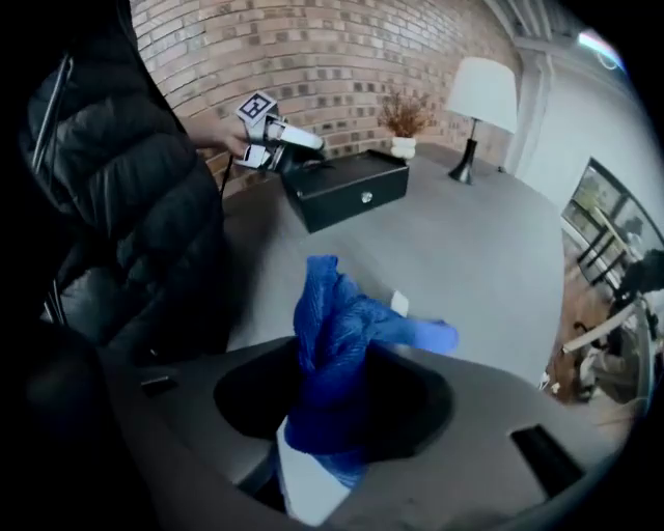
distance the spot at pixel (236, 155) and the spot at pixel (233, 342)
Report lengths in inches. Number only.
=> 13.4
Estimate depth: the spot at pixel (368, 263). Report lengths in inches. Number only.
=> 9.2
What depth would a depth sensor at the camera report for the spot at pixel (233, 342) (inches)? Number only.
=> 7.0
